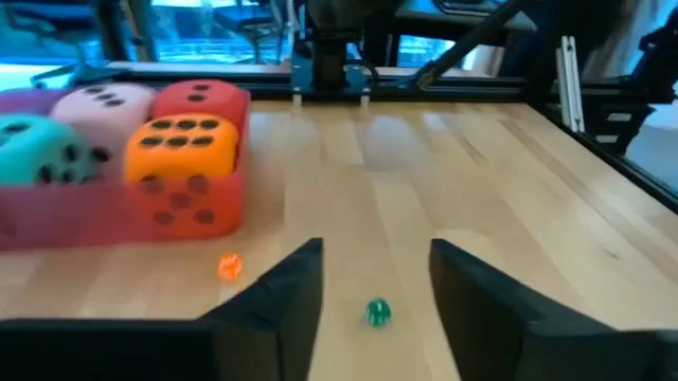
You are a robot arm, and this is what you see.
Q: Along the approach axis, how far is the tiny orange die at (x=230, y=266) ahead of the jaws? Round it. Answer in a sentence.
A: The forward offset of the tiny orange die at (x=230, y=266) from the gripper's fingertips along the gripper's pointing direction is 14 centimeters.
Q: Self-check: in my camera frame, up or down to aim at the tiny green die at (x=378, y=311)? Answer in a sentence.
A: In the wrist camera frame, the gripper points at the tiny green die at (x=378, y=311) by going down.
Q: Does the tiny green die at (x=378, y=311) lie left or right of the jaws? Answer in a sentence.
A: In this image, the tiny green die at (x=378, y=311) sits on the gripper's right.
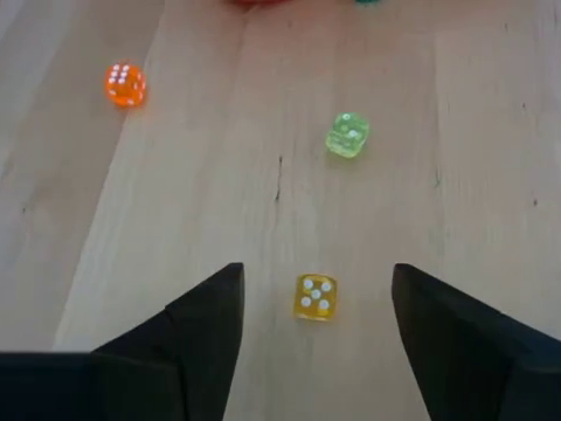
Q: Along the approach axis, how far is the tiny yellow die at (x=314, y=296) ahead of the jaws? Round it. Answer in a sentence.
A: The forward offset of the tiny yellow die at (x=314, y=296) from the gripper's fingertips along the gripper's pointing direction is 3 centimeters.
Q: Self-check: in my camera frame, up or down to aim at the tiny yellow die at (x=314, y=296)? Answer in a sentence.
A: In the wrist camera frame, the gripper points at the tiny yellow die at (x=314, y=296) by going down.
